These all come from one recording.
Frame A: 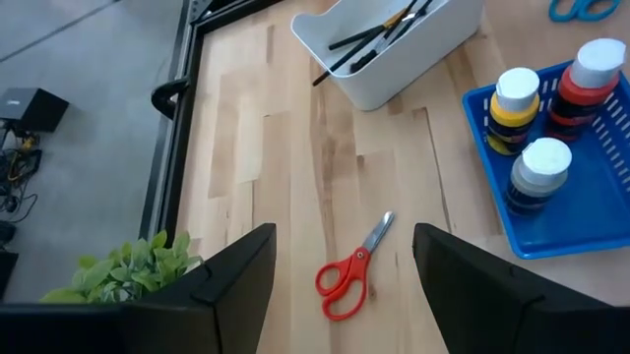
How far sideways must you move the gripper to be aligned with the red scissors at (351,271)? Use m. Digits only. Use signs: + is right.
0.024
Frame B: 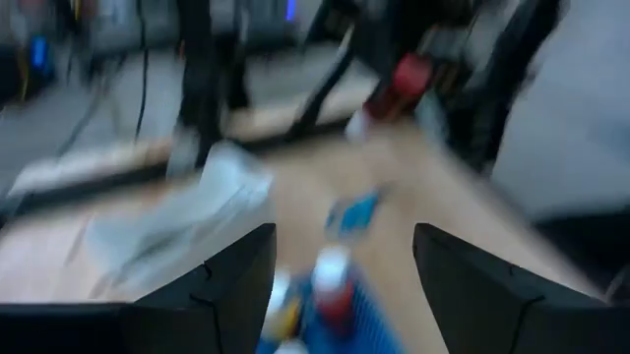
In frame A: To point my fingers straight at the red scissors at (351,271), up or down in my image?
down
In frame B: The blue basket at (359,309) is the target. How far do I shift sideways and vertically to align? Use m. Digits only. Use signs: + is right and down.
0.028, 0.161
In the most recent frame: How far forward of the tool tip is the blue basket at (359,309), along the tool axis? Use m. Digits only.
0.142
